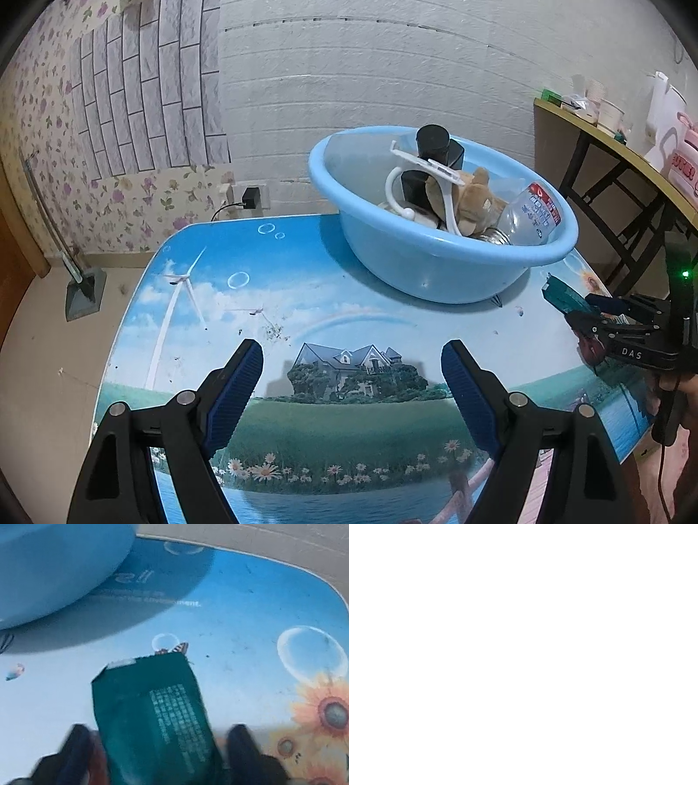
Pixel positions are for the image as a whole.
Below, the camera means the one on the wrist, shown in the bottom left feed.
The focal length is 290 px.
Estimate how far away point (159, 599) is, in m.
0.189
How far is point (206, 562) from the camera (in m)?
0.221
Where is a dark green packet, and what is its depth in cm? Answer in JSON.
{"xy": [158, 732], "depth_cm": 11.9}
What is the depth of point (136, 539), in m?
0.245
